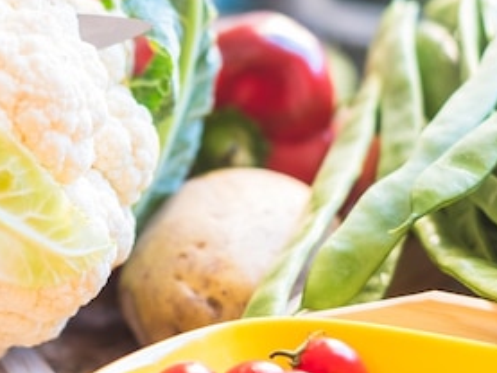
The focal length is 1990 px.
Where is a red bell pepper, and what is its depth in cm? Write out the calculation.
Location: (270, 95)
Opposite edges: (268, 11), (271, 169)
Span in pixels = √((271 − 268)² + (169 − 11)²) = 158 px
True span ≈ 7.2 cm
Distance = focal length × true span / span in pixels = 1990 × 7.2 / 158 = 90.7 cm
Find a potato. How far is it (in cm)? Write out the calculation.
Location: (209, 250)
Opposite edges: (130, 325), (289, 176)
Span in pixels = √((289 − 130)² + (325 − 176)²) = 218 px
True span ≈ 8.8 cm
Distance = focal length × true span / span in pixels = 1990 × 8.8 / 218 = 80.3 cm
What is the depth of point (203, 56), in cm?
82.5
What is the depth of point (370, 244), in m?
0.754
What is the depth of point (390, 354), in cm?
70.1
